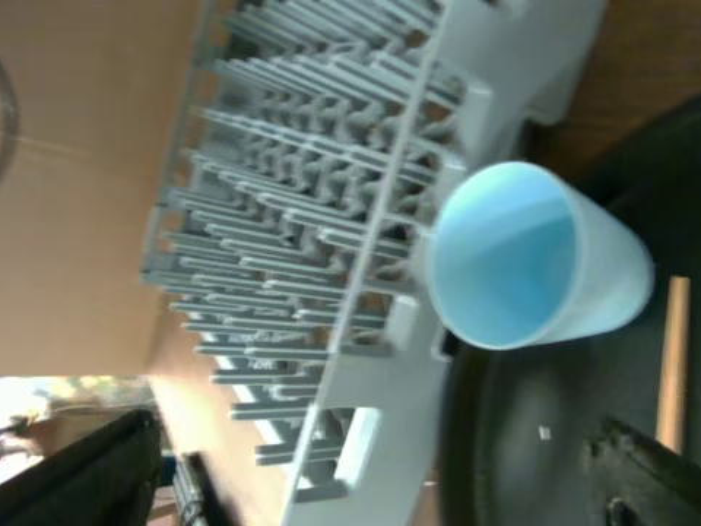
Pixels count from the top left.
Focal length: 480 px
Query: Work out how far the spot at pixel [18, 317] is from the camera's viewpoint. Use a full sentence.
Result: The spot at pixel [18, 317] is at a depth of 83 cm.
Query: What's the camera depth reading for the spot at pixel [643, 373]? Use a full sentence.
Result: The spot at pixel [643, 373] sits 21 cm from the camera.
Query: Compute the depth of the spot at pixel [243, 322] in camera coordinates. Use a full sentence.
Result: Measured from the camera, the spot at pixel [243, 322] is 40 cm away.
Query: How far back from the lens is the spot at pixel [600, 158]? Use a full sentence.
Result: The spot at pixel [600, 158] appears at a camera distance of 23 cm.
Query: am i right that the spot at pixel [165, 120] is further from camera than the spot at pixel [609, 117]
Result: yep
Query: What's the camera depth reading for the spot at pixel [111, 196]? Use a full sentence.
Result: From the viewpoint of this photo, the spot at pixel [111, 196] is 85 cm away.
